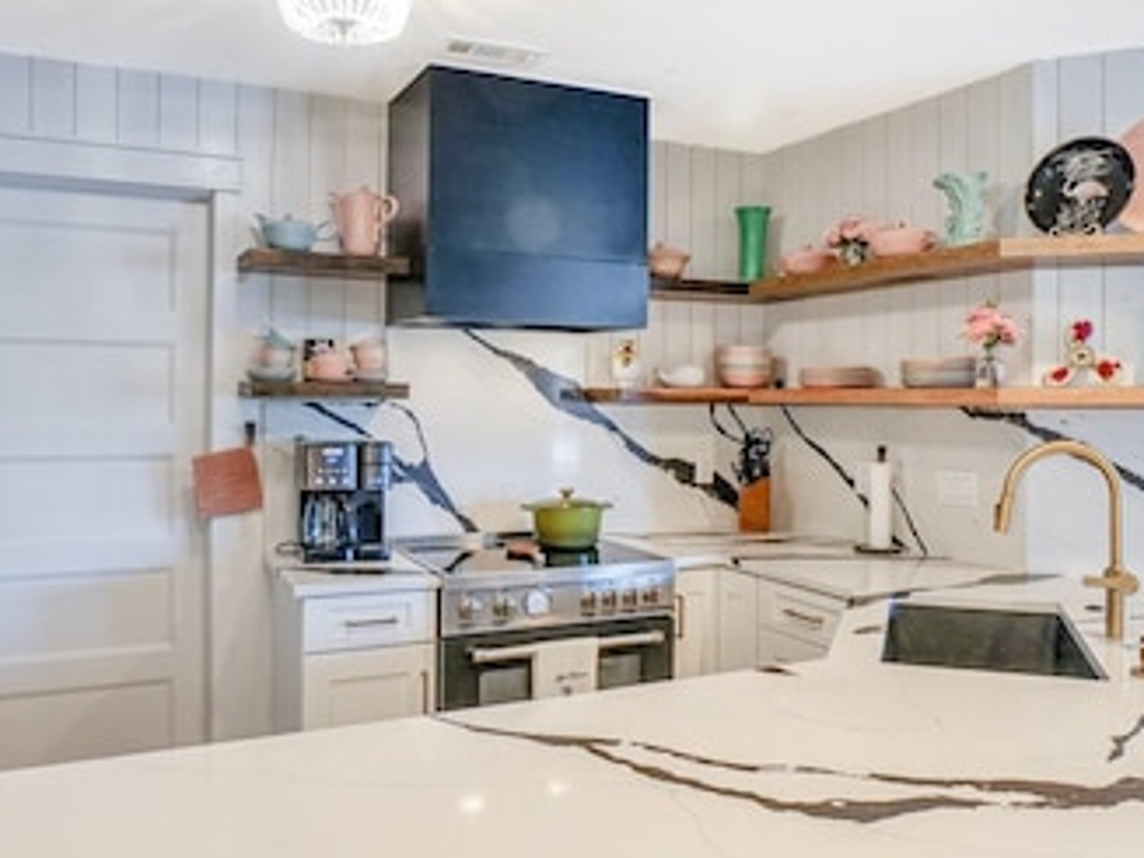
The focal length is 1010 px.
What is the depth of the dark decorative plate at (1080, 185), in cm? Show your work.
Endpoints: (1025, 185), (1135, 185)
True span ~ 29.8 cm
Span in the image = 1135 - 1025 = 110 px
Distance = focal length * true span / span in the image = 1010 * 29.8 / 110 = 273.6 cm
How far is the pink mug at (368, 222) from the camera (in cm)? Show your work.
Endpoints: (363, 187), (363, 257)
True span ~ 20.5 cm
Span in the image = 257 - 187 = 70 px
Distance = focal length * true span / span in the image = 1010 * 20.5 / 70 = 295.8 cm
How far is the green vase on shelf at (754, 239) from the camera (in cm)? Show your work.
Endpoints: (751, 204), (751, 285)
True span ~ 29.9 cm
Span in the image = 285 - 204 = 81 px
Distance = focal length * true span / span in the image = 1010 * 29.9 / 81 = 372.8 cm
